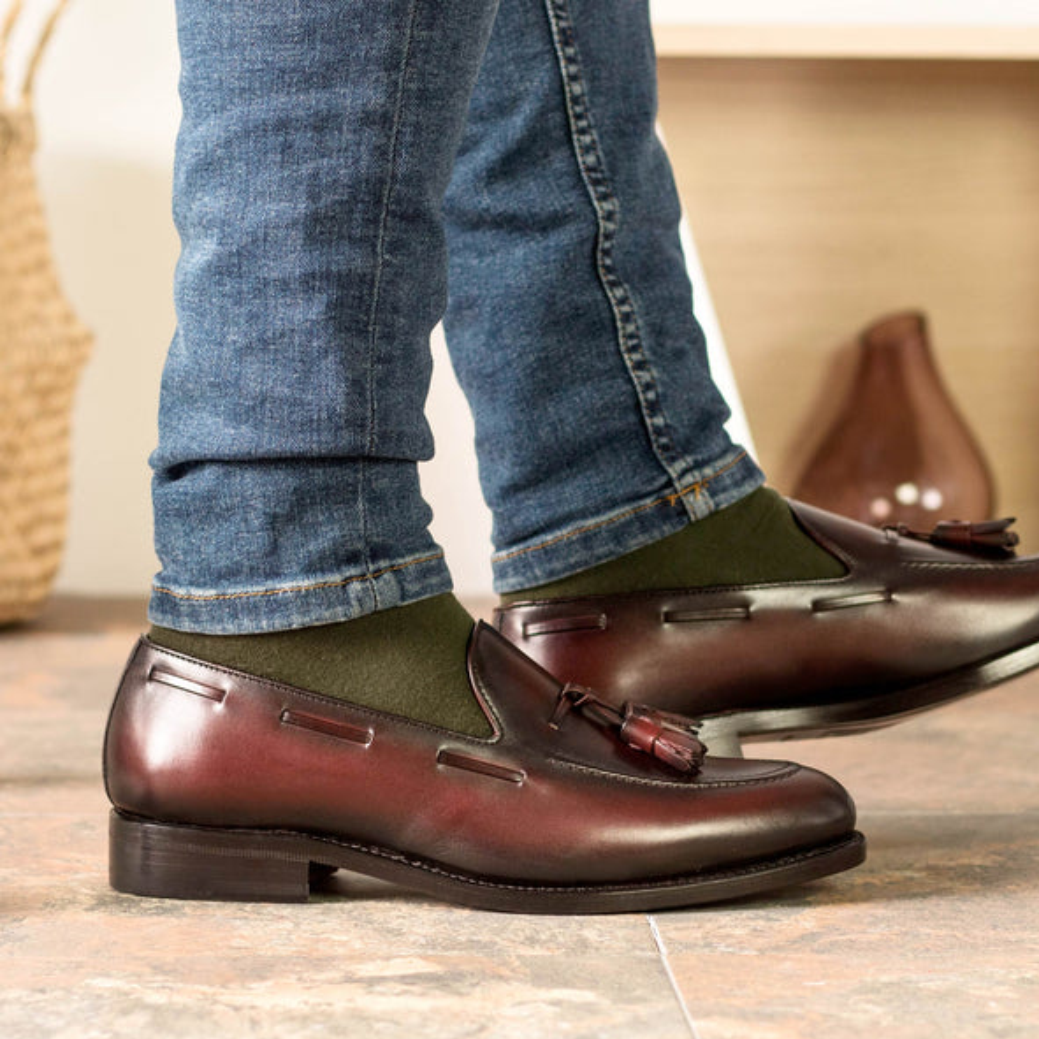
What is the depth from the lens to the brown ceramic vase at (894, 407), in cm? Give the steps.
Edges: (911, 310), (911, 529)
Real span across the view ≈ 14.9 cm
Span in pixels = 529 - 310 = 219 px
Focal length ≈ 3490 px
Distance = focal length · real span / span in pixels = 3490 · 14.9 / 219 = 237.4 cm
